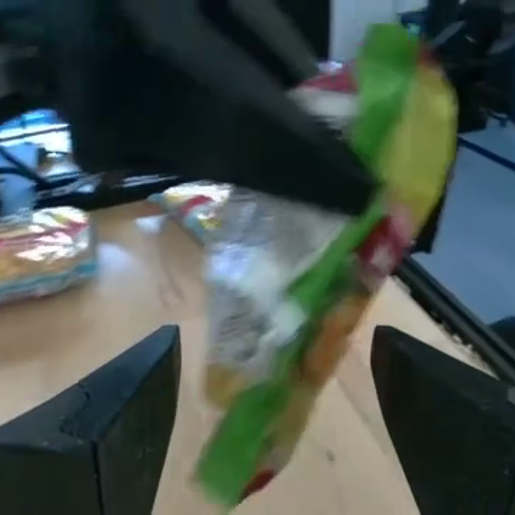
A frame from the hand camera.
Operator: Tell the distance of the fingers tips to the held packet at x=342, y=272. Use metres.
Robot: 0.023 metres
